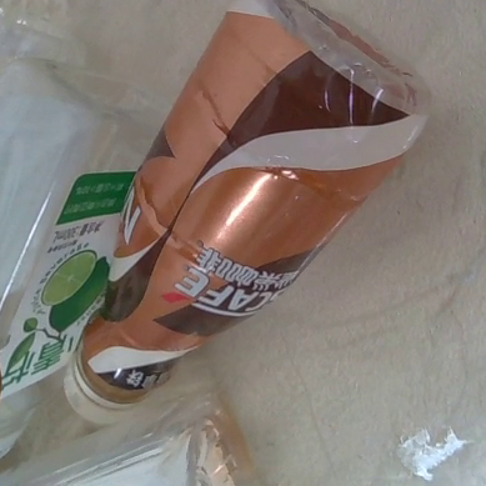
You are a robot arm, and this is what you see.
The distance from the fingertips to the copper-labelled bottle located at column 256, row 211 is 3.6 centimetres.
